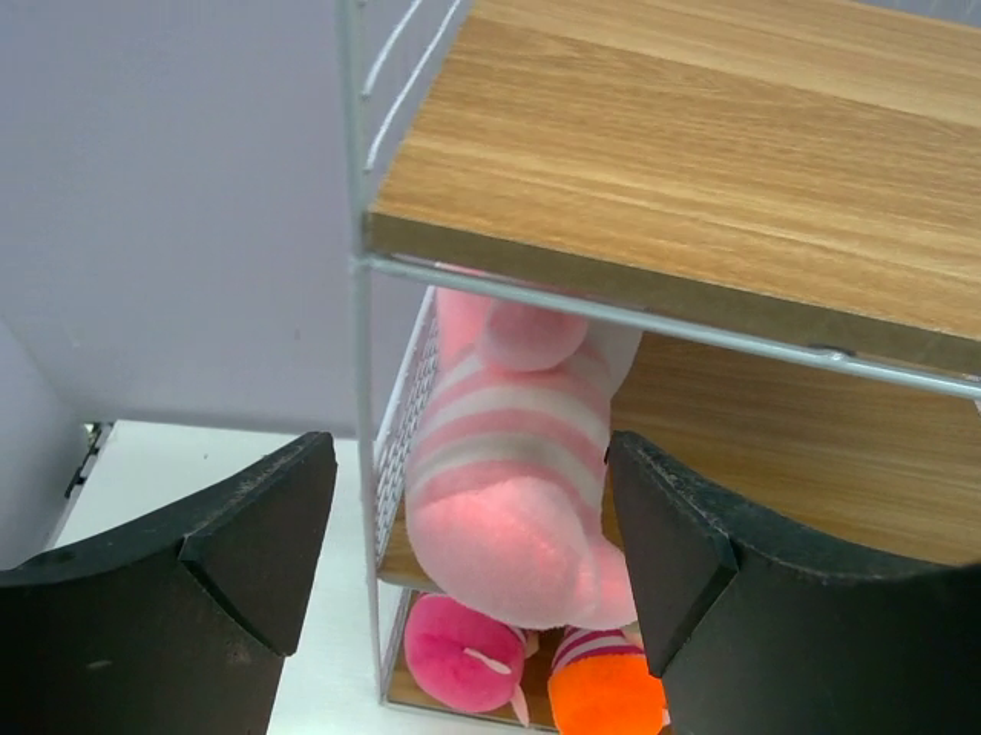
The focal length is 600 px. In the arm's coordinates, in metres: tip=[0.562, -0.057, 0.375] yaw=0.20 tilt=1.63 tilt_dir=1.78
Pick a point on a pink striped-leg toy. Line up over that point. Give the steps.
Pink striped-leg toy: at (506, 476)
Spot straight below the gripper: (471, 441)
Gap right in the picture ≈ 0.013 m
Gap up in the picture ≈ 0.007 m, after correcting for the viewing angle (in raw pixels, the point is below the landing spot)
Picture right, in the arm's axes = (cos(yaw), sin(yaw)) = (cos(0.20), sin(0.20)) = (0.980, 0.199)
Picture up, in the arm's axes = (-sin(yaw), cos(yaw)) = (-0.199, 0.980)
Move = gap right · picture right + gap up · picture up = 0.013 · (0.980, 0.199) + 0.007 · (-0.199, 0.980) = (0.011, 0.009) m
Target = tip + move = (0.562, -0.057) + (0.011, 0.009) = (0.573, -0.048) m
Length of the move = √(0.011² + 0.009²) = 0.014 m
Lined up already (within 0.02 m)? 0.014 < 0.02, so yes
